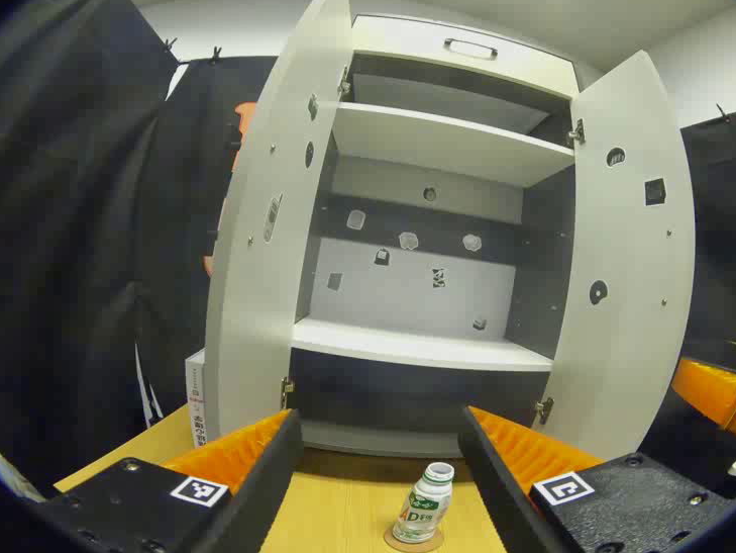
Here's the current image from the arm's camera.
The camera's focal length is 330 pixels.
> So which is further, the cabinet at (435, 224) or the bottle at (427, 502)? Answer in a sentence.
Of the cabinet at (435, 224) and the bottle at (427, 502), the more distant from the viewpoint is the cabinet.
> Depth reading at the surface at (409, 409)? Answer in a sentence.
From where the picture was taken, the surface at (409, 409) is about 648 mm away.
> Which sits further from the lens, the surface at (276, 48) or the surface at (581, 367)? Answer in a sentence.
Of the two, the surface at (581, 367) and the surface at (276, 48), the farther is the surface at (276, 48).
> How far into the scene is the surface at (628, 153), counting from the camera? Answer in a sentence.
The estimated depth of the surface at (628, 153) from the camera is 329 mm.
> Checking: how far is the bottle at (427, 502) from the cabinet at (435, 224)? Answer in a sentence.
The straight-line distance between the bottle at (427, 502) and the cabinet at (435, 224) is 656 mm.
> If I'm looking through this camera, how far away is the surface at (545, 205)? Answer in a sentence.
The depth of the surface at (545, 205) is 622 mm.
